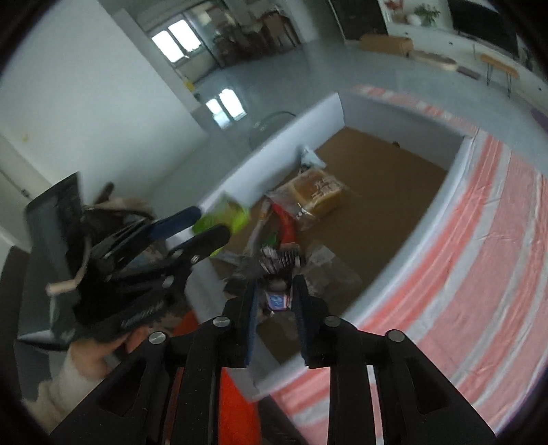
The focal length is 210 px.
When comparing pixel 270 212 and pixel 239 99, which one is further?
pixel 239 99

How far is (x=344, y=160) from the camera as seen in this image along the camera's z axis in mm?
380

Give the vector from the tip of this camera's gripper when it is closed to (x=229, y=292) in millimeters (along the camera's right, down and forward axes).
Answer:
(-64, 62, 176)

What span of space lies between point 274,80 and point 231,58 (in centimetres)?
233.8

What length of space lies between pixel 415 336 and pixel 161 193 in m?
1.92

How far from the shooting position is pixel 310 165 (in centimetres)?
38.2

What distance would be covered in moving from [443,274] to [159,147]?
1978 millimetres

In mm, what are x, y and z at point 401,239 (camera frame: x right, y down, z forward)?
(189, 19, 266)

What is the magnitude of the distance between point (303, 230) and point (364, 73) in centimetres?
208.4

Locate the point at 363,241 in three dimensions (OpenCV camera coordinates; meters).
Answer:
(0.135, 0.022, 0.291)

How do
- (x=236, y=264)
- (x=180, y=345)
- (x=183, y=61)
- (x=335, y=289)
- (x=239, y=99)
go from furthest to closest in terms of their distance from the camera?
1. (x=183, y=61)
2. (x=239, y=99)
3. (x=236, y=264)
4. (x=335, y=289)
5. (x=180, y=345)

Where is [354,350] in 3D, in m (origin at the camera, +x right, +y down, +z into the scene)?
(0.028, 0.041, 0.058)

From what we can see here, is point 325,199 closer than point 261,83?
Yes

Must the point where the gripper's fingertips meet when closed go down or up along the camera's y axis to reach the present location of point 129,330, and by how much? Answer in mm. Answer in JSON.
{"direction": "down", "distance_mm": 21}

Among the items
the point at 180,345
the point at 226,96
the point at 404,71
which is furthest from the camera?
the point at 226,96

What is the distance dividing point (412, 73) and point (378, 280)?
2258 mm

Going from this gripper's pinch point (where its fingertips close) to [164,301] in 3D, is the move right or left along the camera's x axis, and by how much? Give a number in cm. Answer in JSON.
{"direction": "left", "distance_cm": 6.1}

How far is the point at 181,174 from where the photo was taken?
1699 mm

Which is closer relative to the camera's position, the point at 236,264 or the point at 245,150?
the point at 236,264

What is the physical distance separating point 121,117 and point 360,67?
2.31m

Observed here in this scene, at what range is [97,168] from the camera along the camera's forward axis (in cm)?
128.1

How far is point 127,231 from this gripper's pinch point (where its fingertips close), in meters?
0.15

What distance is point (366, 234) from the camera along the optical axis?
294mm

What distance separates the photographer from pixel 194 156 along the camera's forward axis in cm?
176.3

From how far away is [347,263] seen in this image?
11.15 inches

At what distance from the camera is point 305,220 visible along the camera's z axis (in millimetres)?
324

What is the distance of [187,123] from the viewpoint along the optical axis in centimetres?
161.2
